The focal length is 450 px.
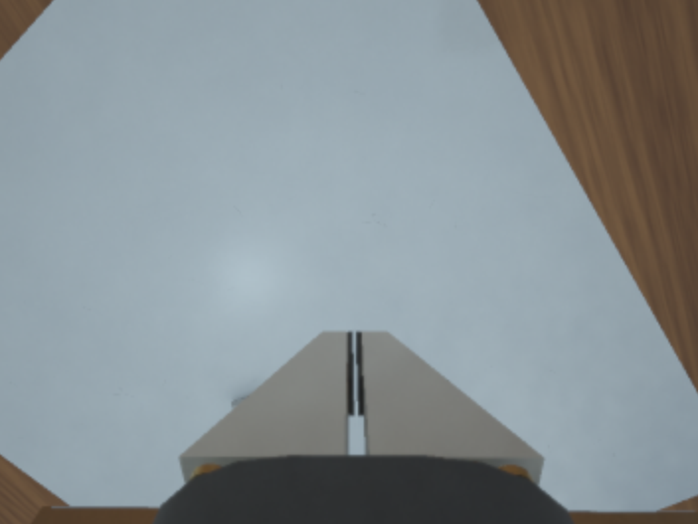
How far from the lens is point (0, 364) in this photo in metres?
0.24

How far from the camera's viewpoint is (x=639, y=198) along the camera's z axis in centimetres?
20.0

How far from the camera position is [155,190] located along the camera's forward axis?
196 millimetres

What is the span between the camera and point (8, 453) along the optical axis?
0.865 feet

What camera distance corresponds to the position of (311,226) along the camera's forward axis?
20.4 centimetres

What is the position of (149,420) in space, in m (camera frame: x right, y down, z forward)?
(-0.114, 0.090, 0.252)

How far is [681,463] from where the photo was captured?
0.26 metres

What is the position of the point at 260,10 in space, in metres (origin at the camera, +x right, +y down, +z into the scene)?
(-0.034, -0.094, 0.167)

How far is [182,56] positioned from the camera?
17.4cm

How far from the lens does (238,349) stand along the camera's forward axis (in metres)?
0.23

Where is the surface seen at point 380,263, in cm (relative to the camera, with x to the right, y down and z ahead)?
(1.4, 0.1, 21.2)

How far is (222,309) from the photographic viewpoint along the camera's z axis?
22.2 centimetres
